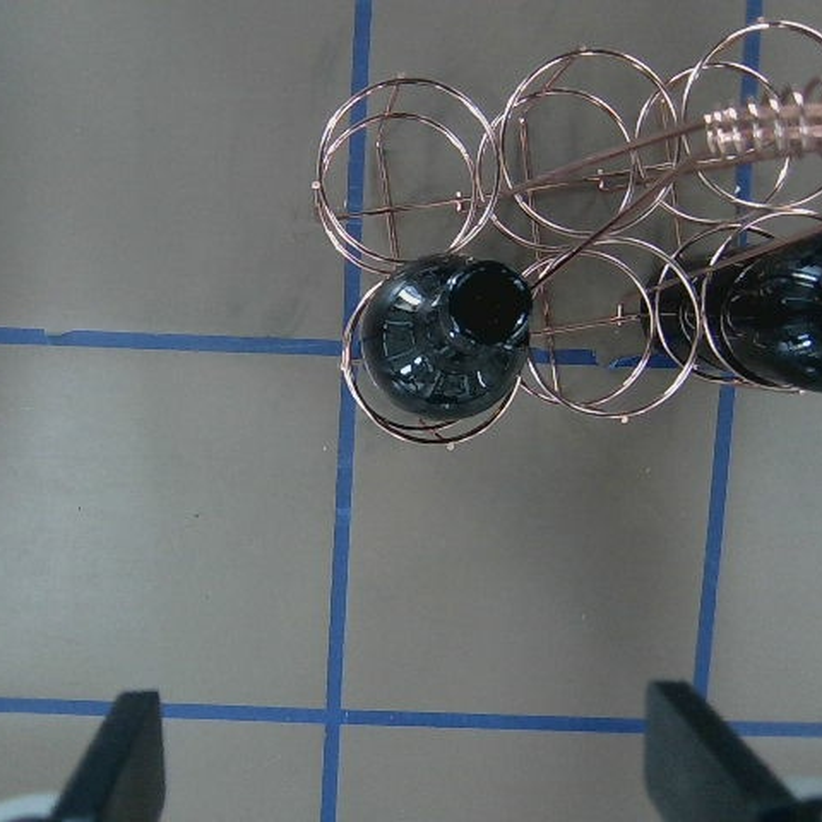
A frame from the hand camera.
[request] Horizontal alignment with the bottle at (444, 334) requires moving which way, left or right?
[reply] Right
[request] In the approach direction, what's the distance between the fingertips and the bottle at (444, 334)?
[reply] Approximately 94 millimetres
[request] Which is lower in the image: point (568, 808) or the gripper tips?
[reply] Point (568, 808)
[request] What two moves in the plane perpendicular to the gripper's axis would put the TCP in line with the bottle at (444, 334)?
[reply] 20 millimetres right, 74 millimetres up
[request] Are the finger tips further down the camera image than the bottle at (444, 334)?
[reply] Yes
